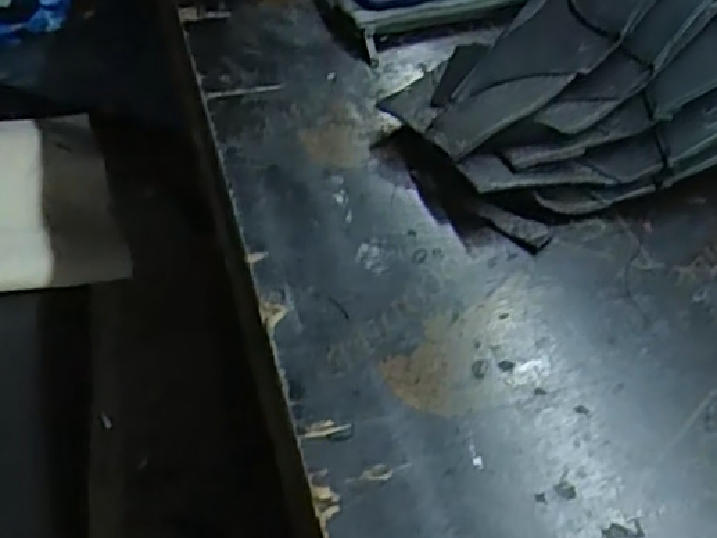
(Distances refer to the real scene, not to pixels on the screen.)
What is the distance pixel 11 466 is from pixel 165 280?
690 millimetres

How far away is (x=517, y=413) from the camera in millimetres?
383

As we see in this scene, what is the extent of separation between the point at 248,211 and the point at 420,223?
9.5 centimetres

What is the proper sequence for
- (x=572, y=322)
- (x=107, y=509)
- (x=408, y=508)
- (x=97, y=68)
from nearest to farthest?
(x=408, y=508) < (x=572, y=322) < (x=97, y=68) < (x=107, y=509)

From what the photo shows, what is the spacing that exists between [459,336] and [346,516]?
10.8 cm

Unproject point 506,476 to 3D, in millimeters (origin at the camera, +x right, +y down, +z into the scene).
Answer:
(66, 92, 366)

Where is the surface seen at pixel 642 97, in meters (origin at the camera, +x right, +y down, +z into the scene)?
(0.159, -0.096, 0.453)

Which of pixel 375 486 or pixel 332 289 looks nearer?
pixel 375 486

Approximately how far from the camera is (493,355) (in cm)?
40.1

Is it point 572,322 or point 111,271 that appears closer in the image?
point 572,322

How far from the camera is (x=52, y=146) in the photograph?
0.78 meters

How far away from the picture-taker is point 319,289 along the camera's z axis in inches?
16.47

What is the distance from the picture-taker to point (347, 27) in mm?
544

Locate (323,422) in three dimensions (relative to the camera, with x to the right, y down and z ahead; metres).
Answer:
(-0.016, 0.069, 0.372)

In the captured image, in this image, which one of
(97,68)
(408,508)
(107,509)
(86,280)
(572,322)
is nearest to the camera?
(408,508)

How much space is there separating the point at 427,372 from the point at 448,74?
0.659ft

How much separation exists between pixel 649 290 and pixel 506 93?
136 mm

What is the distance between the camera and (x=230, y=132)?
19.13 inches

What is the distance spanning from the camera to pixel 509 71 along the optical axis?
474 mm

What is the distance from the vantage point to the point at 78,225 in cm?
73.1

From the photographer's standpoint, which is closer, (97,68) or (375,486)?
(375,486)

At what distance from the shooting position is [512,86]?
1.533ft

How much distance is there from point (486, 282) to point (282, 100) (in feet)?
0.58
